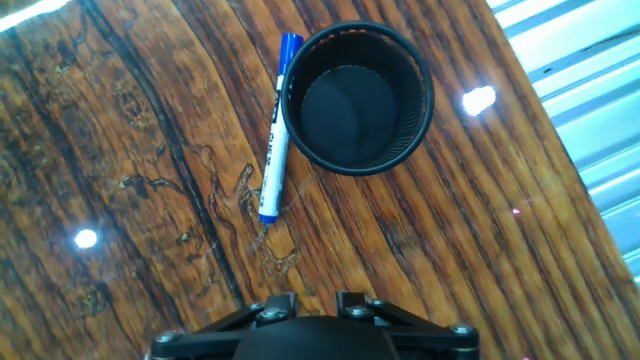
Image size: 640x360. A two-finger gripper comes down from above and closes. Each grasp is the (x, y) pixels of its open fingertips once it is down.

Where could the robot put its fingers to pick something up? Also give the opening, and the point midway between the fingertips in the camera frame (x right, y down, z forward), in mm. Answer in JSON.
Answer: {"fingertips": [[373, 83], [436, 49]], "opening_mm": 46, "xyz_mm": [53, -70, 290]}

